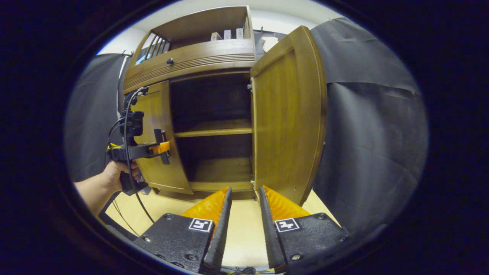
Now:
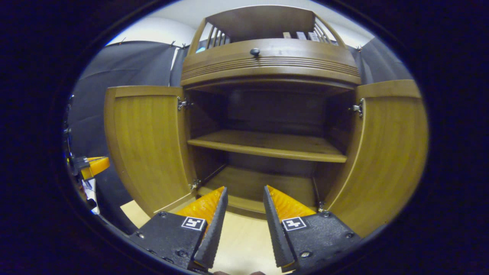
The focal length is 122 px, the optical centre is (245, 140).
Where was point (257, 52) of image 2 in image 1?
[171, 61]
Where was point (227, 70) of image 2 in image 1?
[152, 78]
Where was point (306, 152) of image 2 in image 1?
[216, 130]
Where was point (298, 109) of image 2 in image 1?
[219, 98]
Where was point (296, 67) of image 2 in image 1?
[196, 67]
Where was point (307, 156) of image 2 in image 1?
[214, 133]
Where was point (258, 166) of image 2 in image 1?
[197, 154]
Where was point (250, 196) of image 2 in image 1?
[192, 179]
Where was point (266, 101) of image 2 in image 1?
[191, 96]
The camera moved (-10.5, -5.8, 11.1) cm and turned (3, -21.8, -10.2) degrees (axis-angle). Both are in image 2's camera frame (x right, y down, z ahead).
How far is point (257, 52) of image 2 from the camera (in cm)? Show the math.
Match in image 1: (171, 61)
Lens distortion: too large to triangulate
Depth by eye ≈ 23.9 cm
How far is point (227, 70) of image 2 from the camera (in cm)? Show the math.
Match in image 1: (152, 78)
Lens distortion: too large to triangulate
Depth by eye ≈ 28.5 cm
